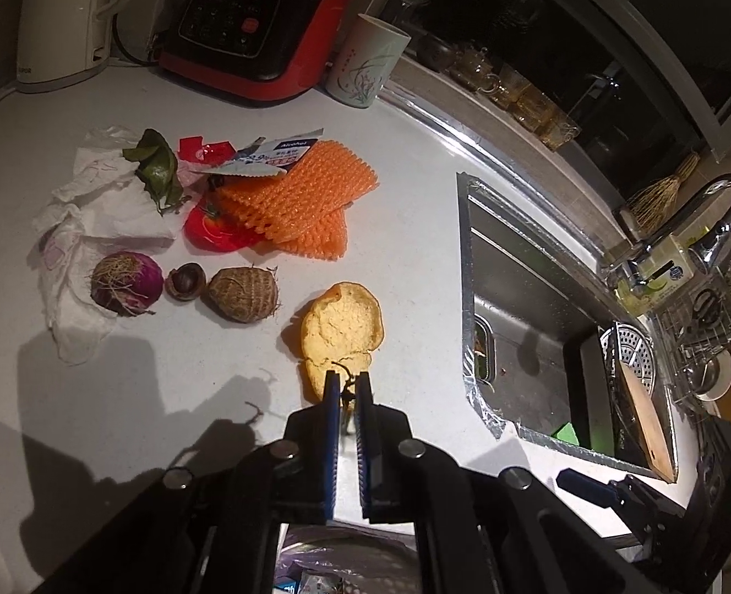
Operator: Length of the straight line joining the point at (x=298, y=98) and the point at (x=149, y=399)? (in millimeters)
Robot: 415 mm
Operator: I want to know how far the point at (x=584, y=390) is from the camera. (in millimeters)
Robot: 615 mm
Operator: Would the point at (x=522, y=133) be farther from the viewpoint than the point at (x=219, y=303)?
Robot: yes
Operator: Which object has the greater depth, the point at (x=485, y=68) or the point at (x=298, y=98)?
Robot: the point at (x=485, y=68)
